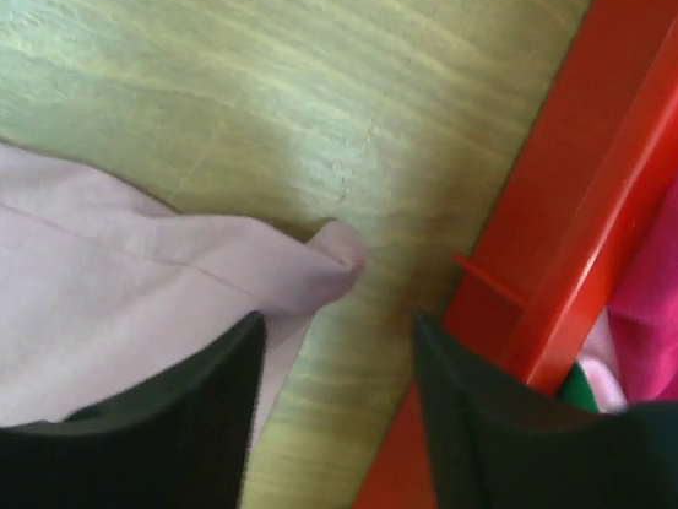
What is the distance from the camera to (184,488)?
84 mm

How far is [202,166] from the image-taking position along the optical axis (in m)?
0.17

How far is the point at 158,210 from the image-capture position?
0.550 feet

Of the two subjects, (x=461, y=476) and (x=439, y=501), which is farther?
(x=439, y=501)

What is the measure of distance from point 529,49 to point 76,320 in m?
0.20

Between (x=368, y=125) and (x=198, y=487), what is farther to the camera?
(x=368, y=125)

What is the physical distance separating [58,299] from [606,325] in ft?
0.58

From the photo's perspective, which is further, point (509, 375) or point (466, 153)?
point (466, 153)

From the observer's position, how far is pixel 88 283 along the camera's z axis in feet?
0.56

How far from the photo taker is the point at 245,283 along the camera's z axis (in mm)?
183

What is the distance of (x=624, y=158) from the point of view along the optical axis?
0.401 feet

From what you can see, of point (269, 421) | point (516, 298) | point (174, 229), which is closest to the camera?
point (516, 298)

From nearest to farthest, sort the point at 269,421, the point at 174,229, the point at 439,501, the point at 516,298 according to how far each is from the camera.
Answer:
1. the point at 439,501
2. the point at 516,298
3. the point at 174,229
4. the point at 269,421

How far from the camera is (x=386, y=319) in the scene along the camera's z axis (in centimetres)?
20.3

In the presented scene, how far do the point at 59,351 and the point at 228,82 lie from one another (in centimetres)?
11.2

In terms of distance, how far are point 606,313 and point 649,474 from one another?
0.11 meters

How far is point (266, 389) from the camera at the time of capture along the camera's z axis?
0.20m

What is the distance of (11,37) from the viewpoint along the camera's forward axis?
14.3 centimetres

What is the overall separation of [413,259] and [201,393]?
121mm

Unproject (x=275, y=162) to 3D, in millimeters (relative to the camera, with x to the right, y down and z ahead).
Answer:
(-23, -33, 172)

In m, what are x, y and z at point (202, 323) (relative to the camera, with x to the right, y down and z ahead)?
(-0.051, 0.026, 0.184)

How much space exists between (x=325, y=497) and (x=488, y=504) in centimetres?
17.8

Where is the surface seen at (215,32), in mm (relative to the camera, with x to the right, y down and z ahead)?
(-40, -71, 155)
